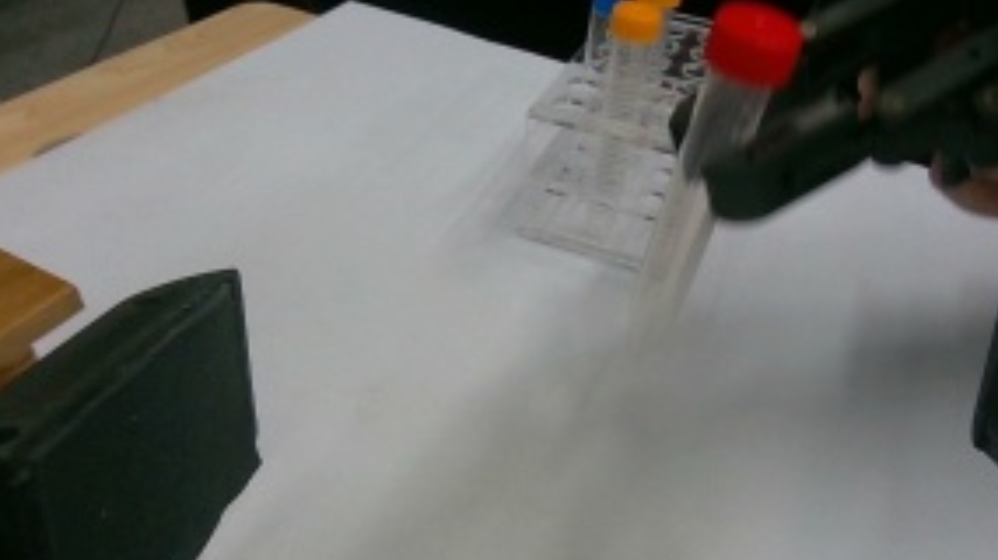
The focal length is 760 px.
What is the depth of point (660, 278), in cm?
23.2
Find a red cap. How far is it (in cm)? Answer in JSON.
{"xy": [758, 36], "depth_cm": 17.2}
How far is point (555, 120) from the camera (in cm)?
35.3
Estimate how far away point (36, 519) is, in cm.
5.8
